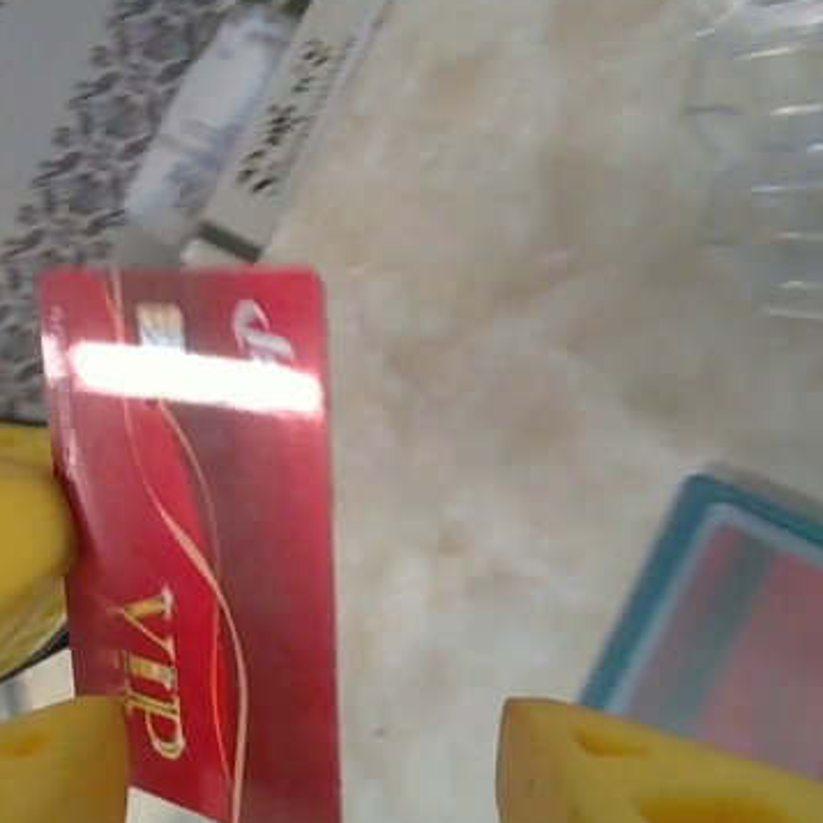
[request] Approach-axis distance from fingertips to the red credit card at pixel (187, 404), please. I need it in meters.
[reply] I'd say 0.047 meters.
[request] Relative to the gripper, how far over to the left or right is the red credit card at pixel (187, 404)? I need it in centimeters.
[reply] Estimate: 1.8 centimeters to the left.
